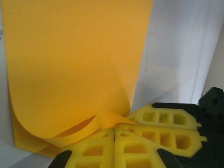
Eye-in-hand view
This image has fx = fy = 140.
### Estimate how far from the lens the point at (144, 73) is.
approx. 0.140m

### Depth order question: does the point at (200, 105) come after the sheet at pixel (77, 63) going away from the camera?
yes

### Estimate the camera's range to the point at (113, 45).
approx. 0.095m

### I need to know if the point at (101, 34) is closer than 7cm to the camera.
no

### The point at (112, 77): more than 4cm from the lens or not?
yes

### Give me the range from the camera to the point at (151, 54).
approx. 0.139m

